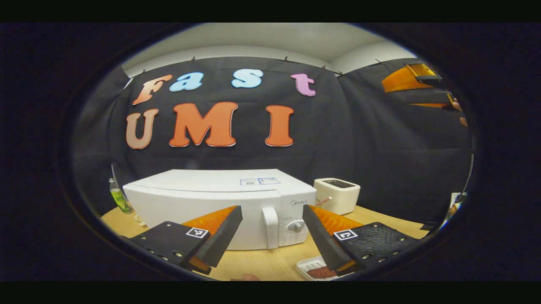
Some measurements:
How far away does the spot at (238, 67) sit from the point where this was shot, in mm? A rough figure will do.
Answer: 709
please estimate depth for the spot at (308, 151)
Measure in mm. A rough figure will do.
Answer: 830
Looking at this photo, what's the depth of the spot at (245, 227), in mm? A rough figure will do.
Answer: 225
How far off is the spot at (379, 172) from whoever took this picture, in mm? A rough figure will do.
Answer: 669
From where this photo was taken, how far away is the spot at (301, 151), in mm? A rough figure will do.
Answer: 816
